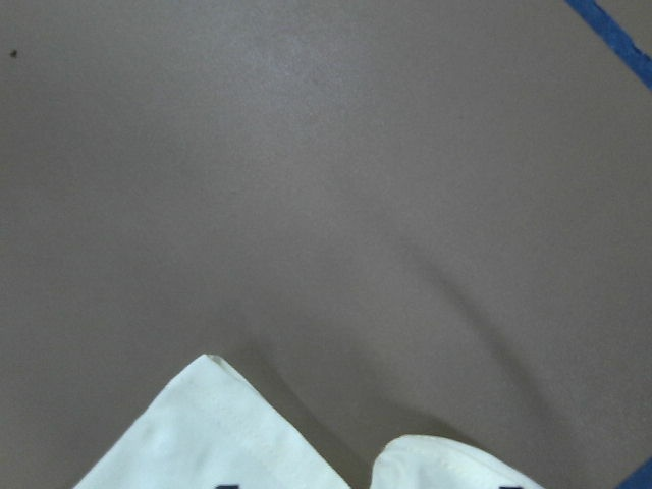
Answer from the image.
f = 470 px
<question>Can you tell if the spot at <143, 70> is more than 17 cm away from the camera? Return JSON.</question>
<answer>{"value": true}</answer>
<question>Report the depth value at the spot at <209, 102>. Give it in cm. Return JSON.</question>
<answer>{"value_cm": 21.7}</answer>
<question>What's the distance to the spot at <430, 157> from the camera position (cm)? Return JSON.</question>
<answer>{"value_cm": 20.9}</answer>
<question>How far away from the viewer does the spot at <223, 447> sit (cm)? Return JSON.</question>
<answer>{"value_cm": 19.6}</answer>
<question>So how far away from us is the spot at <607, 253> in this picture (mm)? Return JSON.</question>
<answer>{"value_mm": 201}</answer>
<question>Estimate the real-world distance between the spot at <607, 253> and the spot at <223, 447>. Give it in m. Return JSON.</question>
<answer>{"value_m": 0.182}</answer>
